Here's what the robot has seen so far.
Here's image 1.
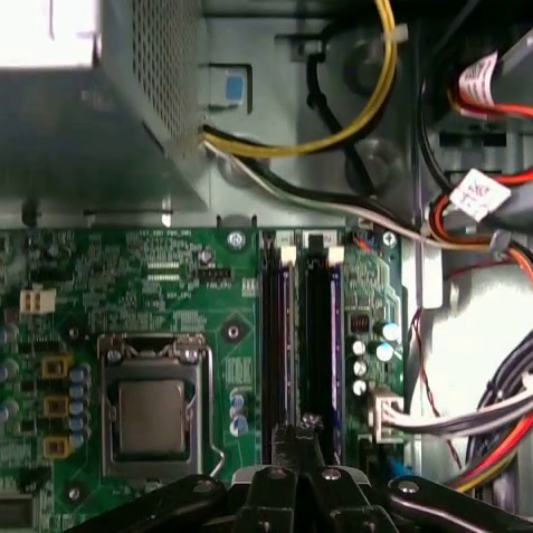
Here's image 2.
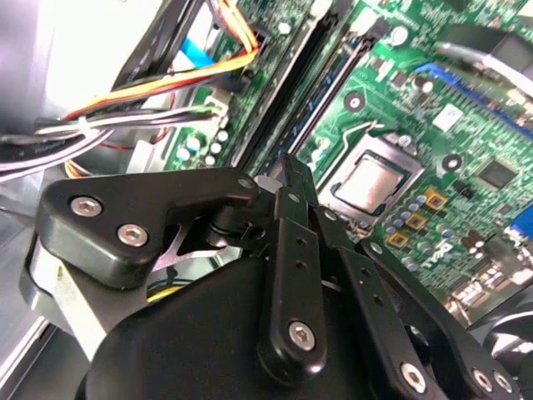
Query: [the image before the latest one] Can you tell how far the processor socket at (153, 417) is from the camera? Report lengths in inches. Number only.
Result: 7.9
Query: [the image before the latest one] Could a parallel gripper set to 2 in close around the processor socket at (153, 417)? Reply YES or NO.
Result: YES
